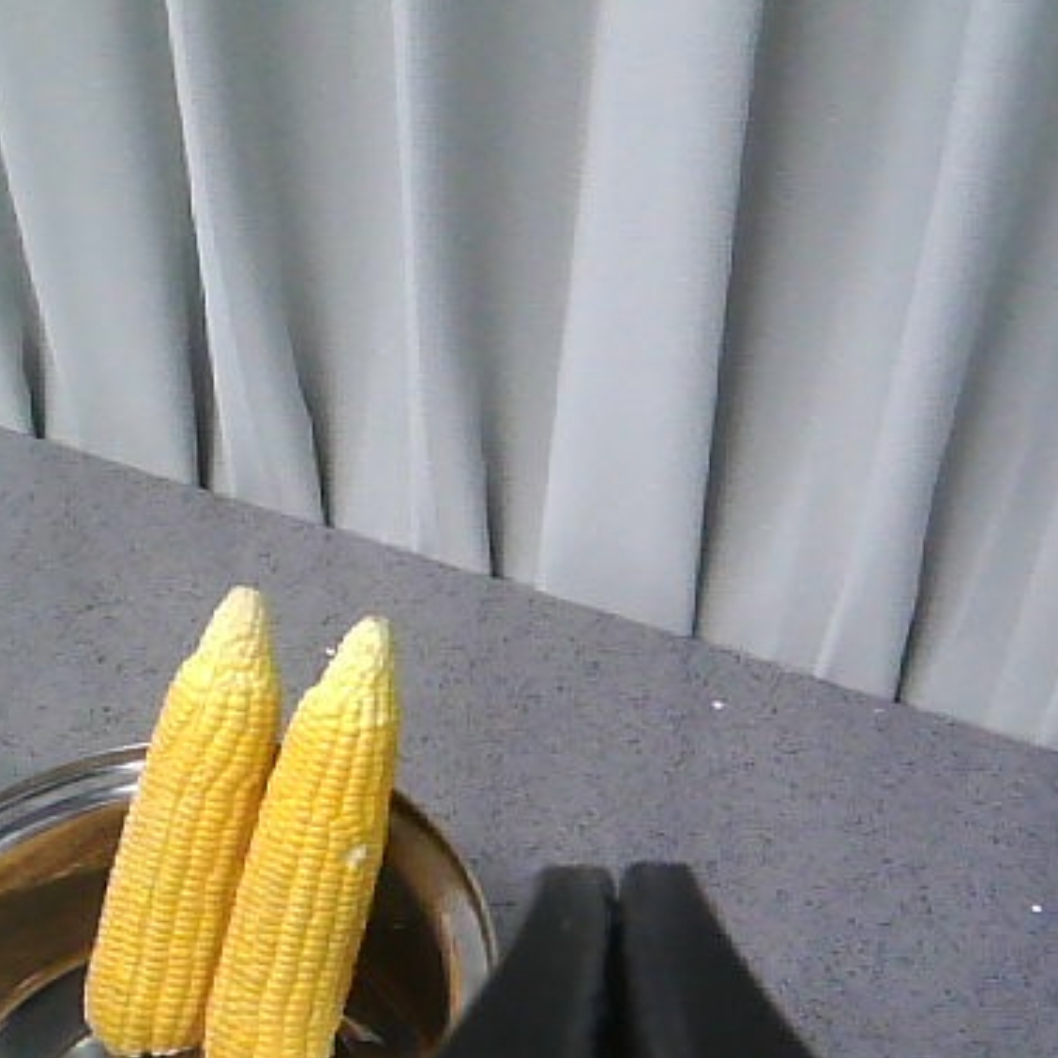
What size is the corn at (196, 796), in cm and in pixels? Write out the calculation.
Physical size ≈ 17.7 cm
Endpoints: (129, 1057), (250, 589)
Apparent size = √((250 - 129)² + (1057 - 589)²) = 483 px
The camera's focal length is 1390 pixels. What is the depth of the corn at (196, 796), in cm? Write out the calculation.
Distance from the camera = focal length · physical size / apparent size = 1390 · 17.7 / 483 = 50.9 cm
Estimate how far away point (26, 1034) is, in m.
0.517
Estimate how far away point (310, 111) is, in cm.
72.1
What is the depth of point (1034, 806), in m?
0.742
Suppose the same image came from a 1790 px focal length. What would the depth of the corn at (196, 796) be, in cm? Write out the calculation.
Distance from the camera = focal length · physical size / apparent size = 1790 · 17.7 / 483 = 65.6 cm
